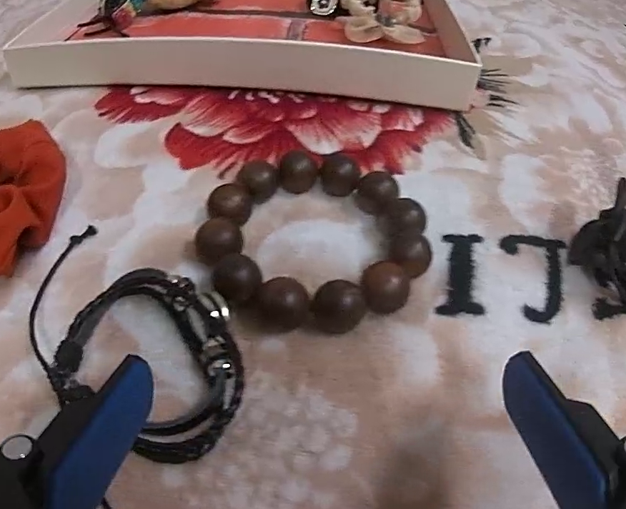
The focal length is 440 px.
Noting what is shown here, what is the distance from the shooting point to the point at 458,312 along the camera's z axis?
6.39 inches

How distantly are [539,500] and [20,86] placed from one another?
0.385 m

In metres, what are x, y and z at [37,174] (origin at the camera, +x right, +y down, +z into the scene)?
(-0.123, -0.034, 0.167)

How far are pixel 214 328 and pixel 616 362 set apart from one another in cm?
15.8

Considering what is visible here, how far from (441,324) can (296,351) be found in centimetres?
5.4

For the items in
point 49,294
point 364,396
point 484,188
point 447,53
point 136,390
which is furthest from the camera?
point 447,53

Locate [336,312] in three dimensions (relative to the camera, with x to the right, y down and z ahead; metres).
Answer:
(0.008, 0.020, 0.151)

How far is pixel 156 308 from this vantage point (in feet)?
0.517

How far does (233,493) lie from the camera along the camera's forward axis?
11.2 centimetres

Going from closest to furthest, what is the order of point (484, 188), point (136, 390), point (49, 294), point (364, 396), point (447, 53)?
point (136, 390) → point (364, 396) → point (49, 294) → point (484, 188) → point (447, 53)

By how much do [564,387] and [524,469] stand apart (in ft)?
0.130

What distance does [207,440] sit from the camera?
0.391 ft

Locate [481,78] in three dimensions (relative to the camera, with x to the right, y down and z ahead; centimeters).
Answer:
(12.7, -13.2, 29.6)

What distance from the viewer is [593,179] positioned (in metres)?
0.222

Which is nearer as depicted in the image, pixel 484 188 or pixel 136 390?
pixel 136 390

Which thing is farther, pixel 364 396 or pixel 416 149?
pixel 416 149

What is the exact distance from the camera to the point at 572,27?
38.1cm

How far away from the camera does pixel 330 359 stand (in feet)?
0.486

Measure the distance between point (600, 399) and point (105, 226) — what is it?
21.9 cm

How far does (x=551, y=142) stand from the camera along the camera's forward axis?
24.6 cm

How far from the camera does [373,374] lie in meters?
0.144

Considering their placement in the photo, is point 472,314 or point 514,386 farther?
point 472,314

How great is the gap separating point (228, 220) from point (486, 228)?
0.117 metres
